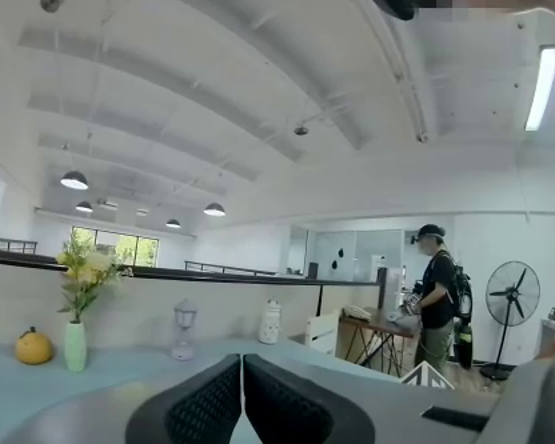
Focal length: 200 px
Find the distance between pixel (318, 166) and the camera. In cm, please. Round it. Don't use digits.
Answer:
four hundred fifty-eight centimetres
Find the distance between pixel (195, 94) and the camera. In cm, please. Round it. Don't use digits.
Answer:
two hundred eighty-four centimetres
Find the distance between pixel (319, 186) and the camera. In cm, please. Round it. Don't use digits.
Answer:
four hundred forty-seven centimetres
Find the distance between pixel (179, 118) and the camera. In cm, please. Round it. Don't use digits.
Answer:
three hundred thirty-five centimetres
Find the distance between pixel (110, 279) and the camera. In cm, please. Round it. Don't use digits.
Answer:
thirty-seven centimetres
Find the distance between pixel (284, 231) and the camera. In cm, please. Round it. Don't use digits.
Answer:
four hundred eighty-three centimetres
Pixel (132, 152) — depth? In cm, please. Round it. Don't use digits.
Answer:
three hundred eighty-eight centimetres
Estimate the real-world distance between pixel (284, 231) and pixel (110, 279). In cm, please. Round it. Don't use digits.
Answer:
four hundred fifty centimetres
